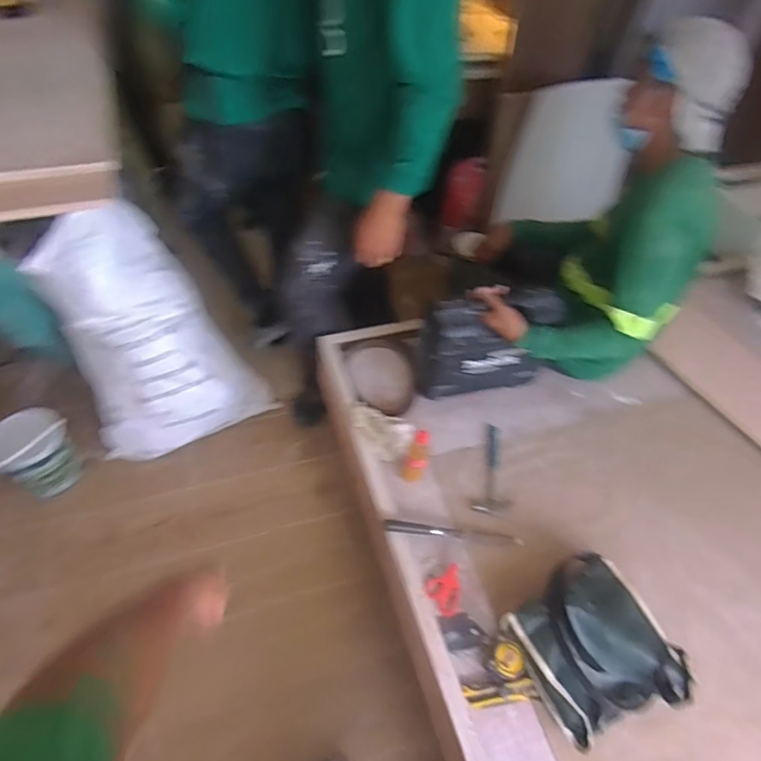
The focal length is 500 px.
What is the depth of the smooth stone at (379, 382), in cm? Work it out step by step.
Edges: (385, 340), (385, 414)
Physical span ≈ 20.8 cm
Apparent span = 414 - 340 = 74 px
Depth = focal length * physical span / apparent span = 500 * 20.8 / 74 = 140.5 cm
